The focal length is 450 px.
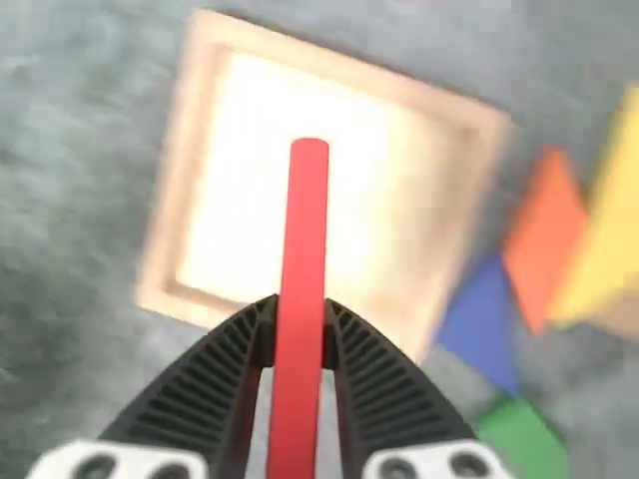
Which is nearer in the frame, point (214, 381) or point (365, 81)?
point (214, 381)

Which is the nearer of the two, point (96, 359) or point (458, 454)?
point (458, 454)

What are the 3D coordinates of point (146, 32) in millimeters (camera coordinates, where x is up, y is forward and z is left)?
(80, 181, 67)

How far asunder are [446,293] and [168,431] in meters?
0.144

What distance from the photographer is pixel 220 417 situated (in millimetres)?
85

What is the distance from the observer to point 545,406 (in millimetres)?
207

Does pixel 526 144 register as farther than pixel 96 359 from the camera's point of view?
No

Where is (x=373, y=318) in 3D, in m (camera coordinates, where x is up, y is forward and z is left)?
(-0.037, 0.198, -0.026)

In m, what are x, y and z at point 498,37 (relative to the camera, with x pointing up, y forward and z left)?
(0.076, 0.175, -0.071)

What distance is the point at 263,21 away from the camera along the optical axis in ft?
0.585

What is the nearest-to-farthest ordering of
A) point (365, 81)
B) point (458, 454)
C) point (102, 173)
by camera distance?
point (458, 454) → point (365, 81) → point (102, 173)

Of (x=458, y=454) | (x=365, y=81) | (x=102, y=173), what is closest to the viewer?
(x=458, y=454)

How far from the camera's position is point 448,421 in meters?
0.083

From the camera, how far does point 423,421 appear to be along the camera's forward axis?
0.277 feet

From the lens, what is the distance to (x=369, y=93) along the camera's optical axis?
17.4 centimetres

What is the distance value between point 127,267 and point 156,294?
0.022m

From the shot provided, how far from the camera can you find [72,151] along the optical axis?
19.2cm

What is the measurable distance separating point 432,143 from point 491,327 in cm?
8.3

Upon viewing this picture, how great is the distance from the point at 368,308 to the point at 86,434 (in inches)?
5.92

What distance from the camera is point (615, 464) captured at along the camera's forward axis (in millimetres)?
211

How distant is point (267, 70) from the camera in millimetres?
175

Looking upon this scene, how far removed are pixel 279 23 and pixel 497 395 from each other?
0.608ft

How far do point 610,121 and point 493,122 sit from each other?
1.93 inches
